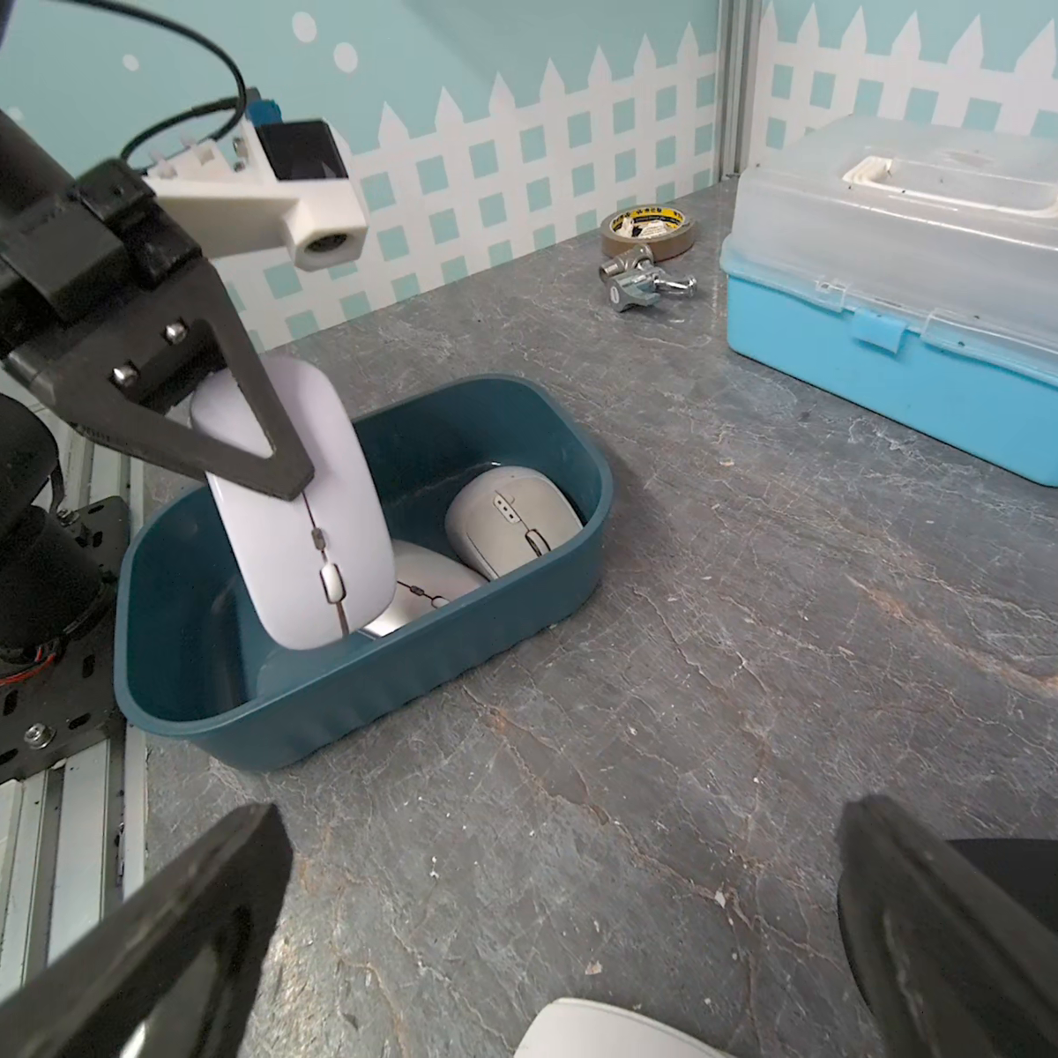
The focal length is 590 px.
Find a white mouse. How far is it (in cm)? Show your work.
Location: (513, 516)
Opposite edges: (454, 549), (557, 487)
Size in pixels = √((557 - 454)² + (549 - 487)²) = 120 px
Actual size ≈ 6.7 cm
Distance = focal length · actual size / size in pixels = 590 · 6.7 / 120 = 32.9 cm
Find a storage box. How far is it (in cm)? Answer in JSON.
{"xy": [994, 284], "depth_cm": 31.6}
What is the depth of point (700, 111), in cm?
72.7
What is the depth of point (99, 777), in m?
0.301
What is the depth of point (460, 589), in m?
0.318
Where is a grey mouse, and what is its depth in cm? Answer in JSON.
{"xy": [436, 578], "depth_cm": 32.4}
